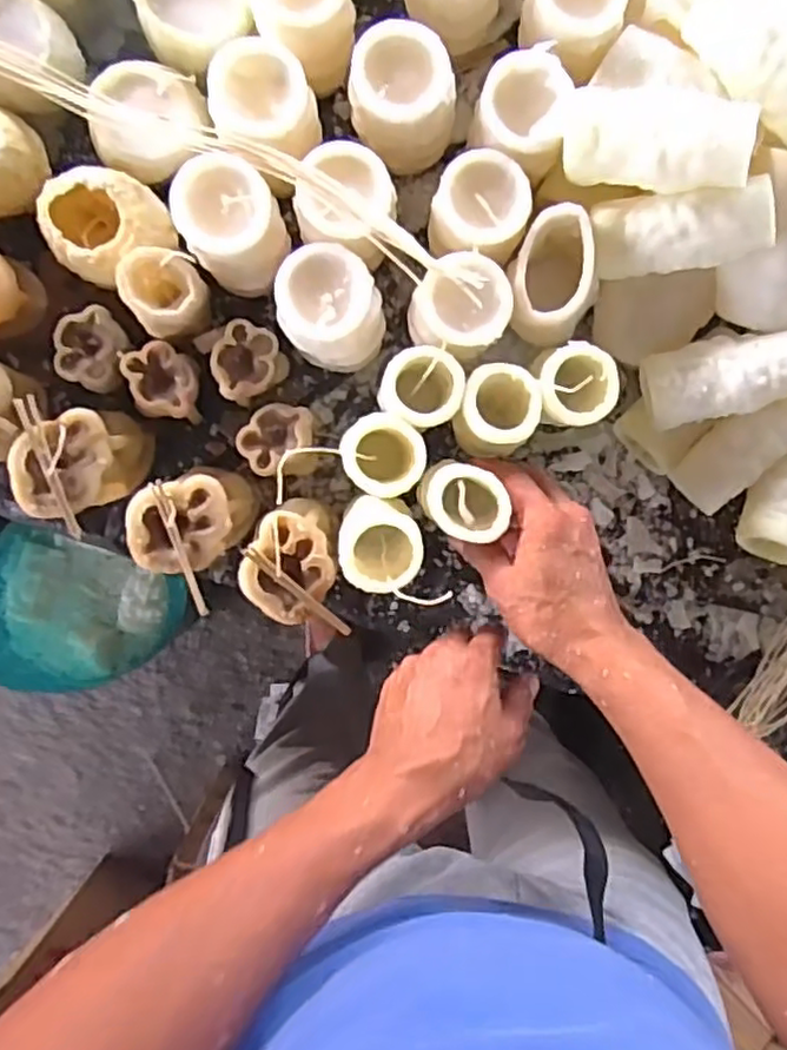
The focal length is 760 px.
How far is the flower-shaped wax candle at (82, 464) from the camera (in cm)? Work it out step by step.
Endpoints: (6, 461), (152, 461)
True size ~ 9.9 cm
Size in the image = 152 - 6 = 146 px
Depth = focal length * true size / size in the image = 760 * 9.9 / 146 = 51.5 cm
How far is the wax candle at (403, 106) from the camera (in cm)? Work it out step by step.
Endpoints: (401, 18), (401, 175)
True size ~ 10.5 cm
Size in the image = 175 - 18 = 157 px
Depth = focal length * true size / size in the image = 760 * 10.5 / 157 = 50.8 cm
